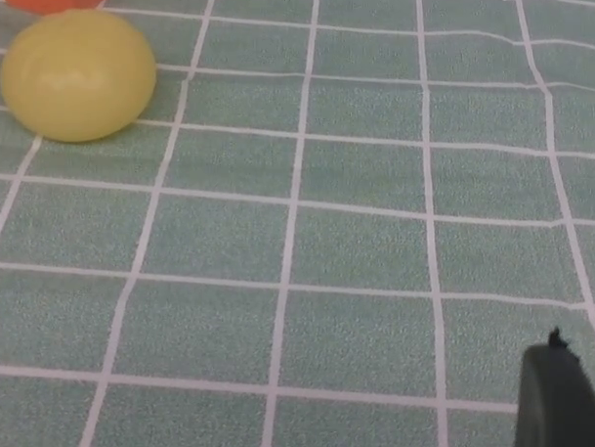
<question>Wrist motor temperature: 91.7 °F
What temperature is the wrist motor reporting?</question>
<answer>The wrist motor is reporting 91.7 °F.</answer>
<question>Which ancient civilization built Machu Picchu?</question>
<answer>Machu Picchu was built by the Inca, in the 15th century.</answer>
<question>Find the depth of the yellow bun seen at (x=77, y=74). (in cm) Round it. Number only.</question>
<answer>30</answer>
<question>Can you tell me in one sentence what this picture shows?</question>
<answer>A green cloth with a white grid pattern has a rounded yellow object at the upper left, part of an orange-red object behind it, and a dark gripper tip at the lower right.</answer>
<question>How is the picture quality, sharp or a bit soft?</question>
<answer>The image is a bit soft, though the main shapes and grid lines are easy to make out.</answer>
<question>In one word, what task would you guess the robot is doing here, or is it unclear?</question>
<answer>Unclear</answer>
